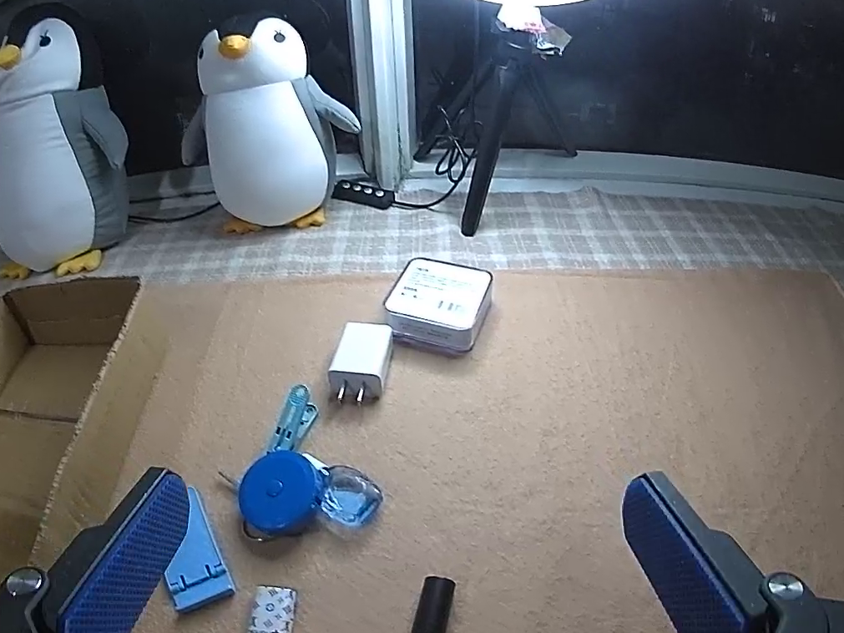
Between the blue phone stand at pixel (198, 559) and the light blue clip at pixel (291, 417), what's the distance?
Straight-line distance, the blue phone stand at pixel (198, 559) to the light blue clip at pixel (291, 417): 10.3 centimetres.

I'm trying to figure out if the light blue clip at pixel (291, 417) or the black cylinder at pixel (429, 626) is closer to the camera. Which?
Of the light blue clip at pixel (291, 417) and the black cylinder at pixel (429, 626), the one in front from the camera's view is the black cylinder.

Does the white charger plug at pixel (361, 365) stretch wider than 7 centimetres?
No.

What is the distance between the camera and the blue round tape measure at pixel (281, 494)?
From the lens, the blue round tape measure at pixel (281, 494) is about 26.5 centimetres away.

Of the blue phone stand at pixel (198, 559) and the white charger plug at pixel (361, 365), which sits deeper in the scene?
Of the blue phone stand at pixel (198, 559) and the white charger plug at pixel (361, 365), the one sitting further away is the white charger plug.

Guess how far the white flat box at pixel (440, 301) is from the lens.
The z-distance from the camera to the white flat box at pixel (440, 301) is 37.1 centimetres.

